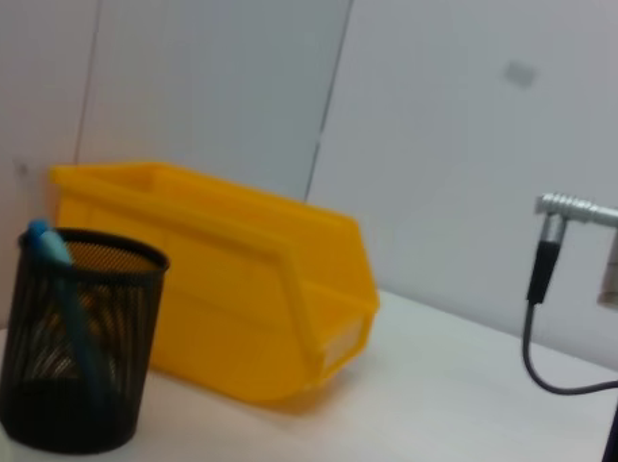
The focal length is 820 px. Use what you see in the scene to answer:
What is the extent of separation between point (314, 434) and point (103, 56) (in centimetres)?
30.5

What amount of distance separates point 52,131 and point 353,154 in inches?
17.38

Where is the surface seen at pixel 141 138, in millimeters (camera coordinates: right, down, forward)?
(-135, -75, 660)

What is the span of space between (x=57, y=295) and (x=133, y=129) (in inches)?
10.34

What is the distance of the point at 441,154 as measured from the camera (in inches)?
35.52

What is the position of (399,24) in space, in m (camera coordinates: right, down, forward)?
(0.098, -0.224, 0.905)

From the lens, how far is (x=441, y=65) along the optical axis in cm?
89.2

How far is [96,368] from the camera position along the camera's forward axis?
427 mm

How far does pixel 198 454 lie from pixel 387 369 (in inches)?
9.84

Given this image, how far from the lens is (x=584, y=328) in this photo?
86.3 cm

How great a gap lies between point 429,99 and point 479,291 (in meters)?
0.215

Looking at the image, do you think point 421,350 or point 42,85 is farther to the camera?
point 421,350

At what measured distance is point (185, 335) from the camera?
0.547 m

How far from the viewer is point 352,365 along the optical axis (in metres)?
0.667

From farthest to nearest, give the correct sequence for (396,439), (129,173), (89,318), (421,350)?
(421,350)
(129,173)
(396,439)
(89,318)

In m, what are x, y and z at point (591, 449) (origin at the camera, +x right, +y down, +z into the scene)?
(0.205, 0.159, 0.618)

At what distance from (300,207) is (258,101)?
0.705 ft

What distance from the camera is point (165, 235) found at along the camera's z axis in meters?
0.537

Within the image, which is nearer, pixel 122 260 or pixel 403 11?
pixel 122 260

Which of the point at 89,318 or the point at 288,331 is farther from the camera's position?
the point at 288,331

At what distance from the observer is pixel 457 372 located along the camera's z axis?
0.715m

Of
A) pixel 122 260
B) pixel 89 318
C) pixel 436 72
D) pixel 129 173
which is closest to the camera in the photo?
pixel 89 318

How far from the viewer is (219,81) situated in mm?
739
